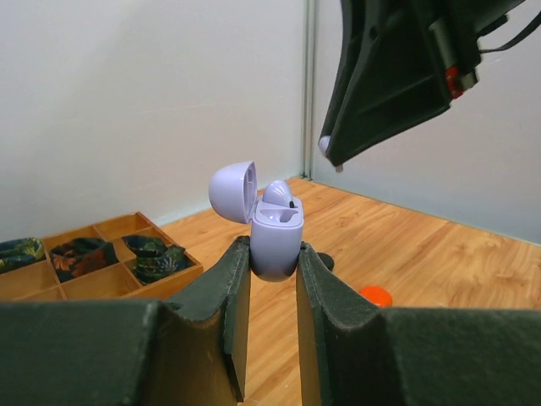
I want the one farther from the camera, the spot at (343, 125) or the spot at (482, 77). the spot at (482, 77)
Estimate how far from the lens the spot at (80, 34) is. Use cm. A rough figure will do. Spell it out. fifty-four centimetres
If you measured straight from the spot at (343, 125) to the spot at (84, 80) with a ruler, what would you get? Use cm. A rough figure will do. Spell it out. fifty-four centimetres
What distance separates the spot at (80, 34) from the spot at (52, 233)? Use cm. A rough figure will do. Spell it out. thirty-five centimetres
Tell me the distance between the camera and the spot at (84, 80). Use cm. A rough figure will do. Spell it out. fifty-six centimetres
Depth reading at the spot at (439, 292)? Use cm. A rough figure will do. Spell it out. fifty centimetres
